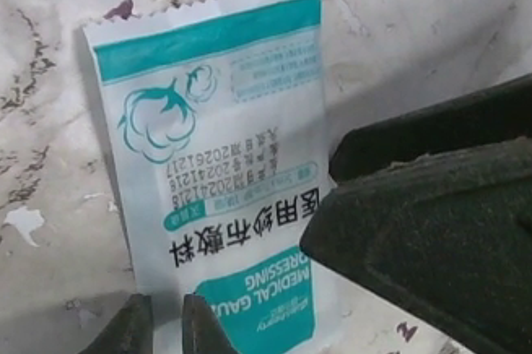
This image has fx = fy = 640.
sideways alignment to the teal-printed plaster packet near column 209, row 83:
0.4 in to the right
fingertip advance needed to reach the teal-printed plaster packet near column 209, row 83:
1.4 in
